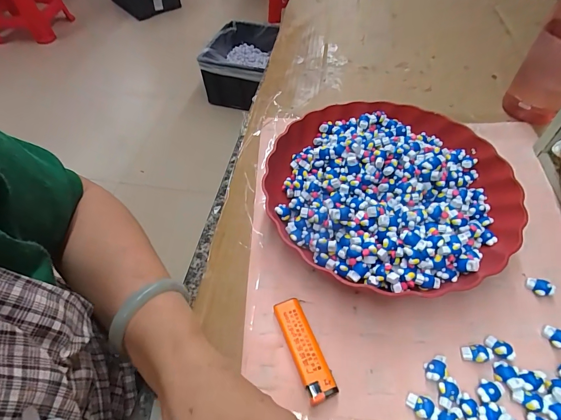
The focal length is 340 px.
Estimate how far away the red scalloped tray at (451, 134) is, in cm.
35.7
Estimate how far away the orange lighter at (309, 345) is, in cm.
27.5
